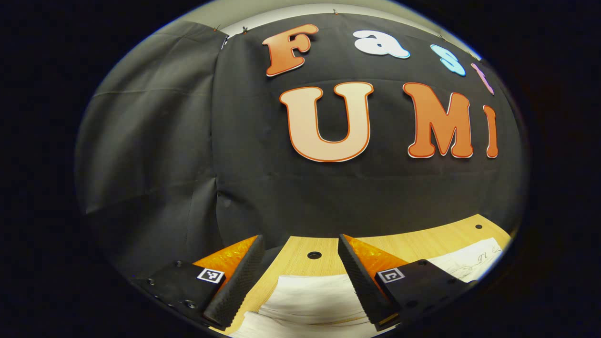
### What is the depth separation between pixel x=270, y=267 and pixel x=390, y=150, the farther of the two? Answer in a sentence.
The depth gap between pixel x=270, y=267 and the farther pixel x=390, y=150 is 75 mm.

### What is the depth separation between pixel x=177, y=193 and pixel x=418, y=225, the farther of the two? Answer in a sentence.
The depth gap between pixel x=177, y=193 and the farther pixel x=418, y=225 is 82 mm.

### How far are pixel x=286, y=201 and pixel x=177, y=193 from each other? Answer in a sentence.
The distance from pixel x=286, y=201 to pixel x=177, y=193 is 469 mm.

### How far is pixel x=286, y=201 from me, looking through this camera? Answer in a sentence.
The distance from the camera to pixel x=286, y=201 comes out to 650 mm.

